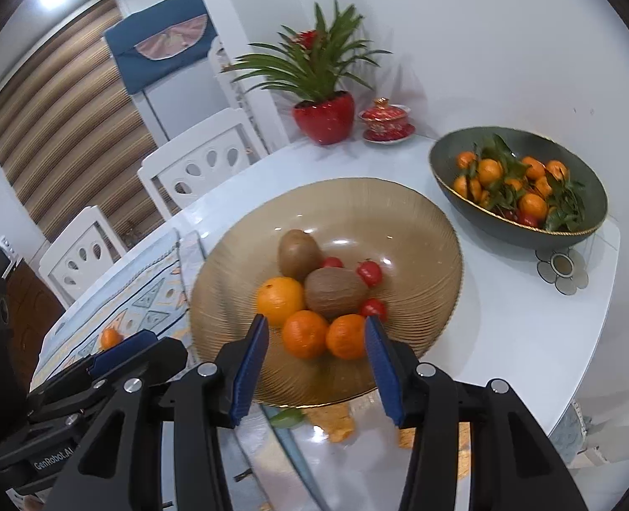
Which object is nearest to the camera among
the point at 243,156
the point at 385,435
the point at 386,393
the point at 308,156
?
the point at 386,393

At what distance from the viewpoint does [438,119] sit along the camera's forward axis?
45.2 cm

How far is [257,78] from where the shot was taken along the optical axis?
1.959 ft

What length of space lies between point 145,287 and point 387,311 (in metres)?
0.412

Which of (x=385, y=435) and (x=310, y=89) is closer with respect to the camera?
(x=385, y=435)

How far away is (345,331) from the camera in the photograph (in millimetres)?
212

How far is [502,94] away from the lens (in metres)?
0.289

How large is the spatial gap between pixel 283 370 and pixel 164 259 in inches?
13.78

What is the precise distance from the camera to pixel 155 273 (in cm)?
41.2

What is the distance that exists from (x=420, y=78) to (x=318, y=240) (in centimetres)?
42.1

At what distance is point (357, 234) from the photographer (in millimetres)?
323

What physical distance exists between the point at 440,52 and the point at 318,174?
366 mm

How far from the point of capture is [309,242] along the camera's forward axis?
0.292 meters

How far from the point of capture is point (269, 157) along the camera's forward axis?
0.678 m

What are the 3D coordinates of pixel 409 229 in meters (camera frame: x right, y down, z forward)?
(0.106, -0.029, 0.275)

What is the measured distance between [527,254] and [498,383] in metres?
0.271

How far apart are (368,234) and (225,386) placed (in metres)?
0.270

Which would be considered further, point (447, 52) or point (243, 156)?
point (243, 156)

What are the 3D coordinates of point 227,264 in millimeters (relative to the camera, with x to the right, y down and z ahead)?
(-108, 12, 309)

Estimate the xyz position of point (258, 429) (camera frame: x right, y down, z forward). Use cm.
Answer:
(-5.2, 16.0, 19.6)

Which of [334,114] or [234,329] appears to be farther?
[334,114]

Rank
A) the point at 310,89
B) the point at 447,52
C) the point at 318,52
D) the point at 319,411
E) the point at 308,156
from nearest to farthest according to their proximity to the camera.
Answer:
the point at 319,411 → the point at 447,52 → the point at 318,52 → the point at 310,89 → the point at 308,156

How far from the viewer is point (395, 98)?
1.690 feet
